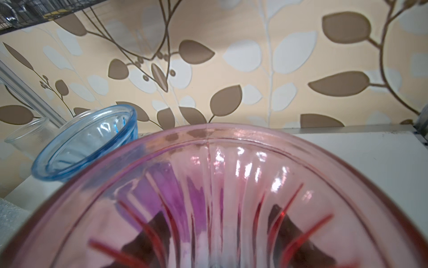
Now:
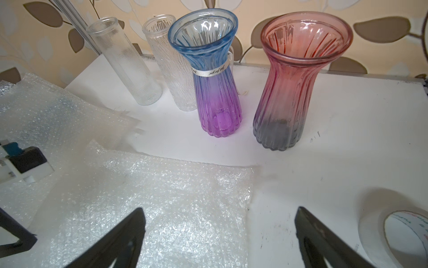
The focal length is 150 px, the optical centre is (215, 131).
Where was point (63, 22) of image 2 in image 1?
[33, 118]
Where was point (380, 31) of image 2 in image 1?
[339, 86]
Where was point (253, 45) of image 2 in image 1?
[215, 115]
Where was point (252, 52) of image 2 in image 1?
[216, 120]
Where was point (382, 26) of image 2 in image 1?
[338, 82]
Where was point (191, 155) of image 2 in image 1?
out of view
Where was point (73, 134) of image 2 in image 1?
out of view
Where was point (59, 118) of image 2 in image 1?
out of view
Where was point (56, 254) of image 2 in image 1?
out of view
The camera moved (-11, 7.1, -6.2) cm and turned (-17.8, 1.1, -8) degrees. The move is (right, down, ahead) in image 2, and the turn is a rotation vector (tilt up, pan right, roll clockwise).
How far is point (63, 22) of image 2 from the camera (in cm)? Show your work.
Match in image 1: (33, 118)
Lens distortion: small, but non-square pixels can throw off triangulation
Depth ≈ 57.7 cm
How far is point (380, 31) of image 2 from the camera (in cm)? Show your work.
Match in image 1: (339, 86)
Lens distortion: small, but non-square pixels can throw off triangulation
Depth ≈ 34.4 cm
